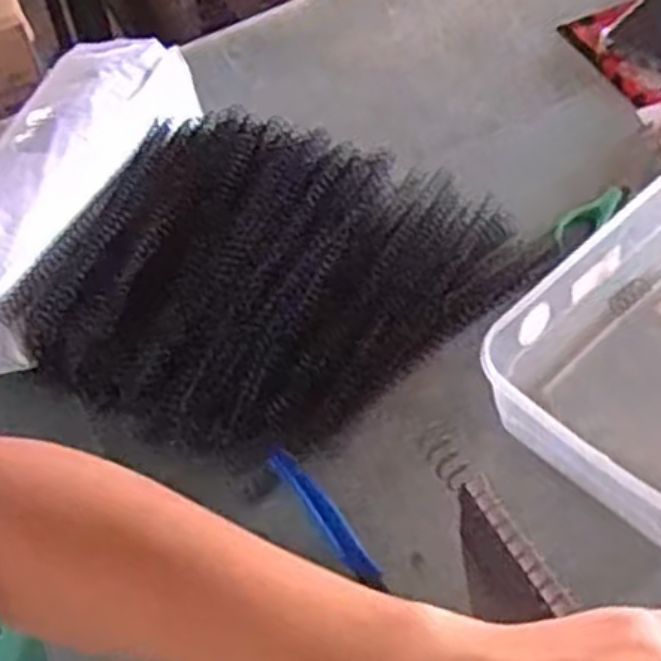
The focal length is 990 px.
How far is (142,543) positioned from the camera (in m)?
0.331

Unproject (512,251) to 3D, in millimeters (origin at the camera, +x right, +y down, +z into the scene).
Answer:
(119, -52, 665)

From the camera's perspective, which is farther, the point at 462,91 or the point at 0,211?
the point at 462,91

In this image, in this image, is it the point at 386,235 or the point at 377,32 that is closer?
the point at 386,235

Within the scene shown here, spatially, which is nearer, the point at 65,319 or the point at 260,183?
the point at 65,319

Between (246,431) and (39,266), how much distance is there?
0.519 feet

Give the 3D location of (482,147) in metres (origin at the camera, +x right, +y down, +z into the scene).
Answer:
(0.111, -0.134, 0.740)

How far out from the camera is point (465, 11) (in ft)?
2.789

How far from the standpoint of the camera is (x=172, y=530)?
1.094 ft

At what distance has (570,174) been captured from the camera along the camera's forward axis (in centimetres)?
70.9

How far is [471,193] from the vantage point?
69.5 cm

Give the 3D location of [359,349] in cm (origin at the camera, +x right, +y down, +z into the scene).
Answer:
(1.8, 1.1, 61.1)

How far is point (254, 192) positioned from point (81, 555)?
32.9 centimetres

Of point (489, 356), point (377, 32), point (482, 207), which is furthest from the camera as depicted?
point (377, 32)

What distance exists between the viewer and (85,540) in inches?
13.36

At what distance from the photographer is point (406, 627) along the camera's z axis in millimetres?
292

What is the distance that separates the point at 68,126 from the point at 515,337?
0.333 metres

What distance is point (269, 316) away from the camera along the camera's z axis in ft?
1.972

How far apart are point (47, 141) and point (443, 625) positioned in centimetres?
47.0

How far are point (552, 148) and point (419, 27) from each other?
0.182m

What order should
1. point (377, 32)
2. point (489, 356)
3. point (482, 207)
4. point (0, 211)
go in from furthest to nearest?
point (377, 32), point (482, 207), point (0, 211), point (489, 356)

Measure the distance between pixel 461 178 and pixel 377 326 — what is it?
15.5 cm

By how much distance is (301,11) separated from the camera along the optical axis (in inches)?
34.47
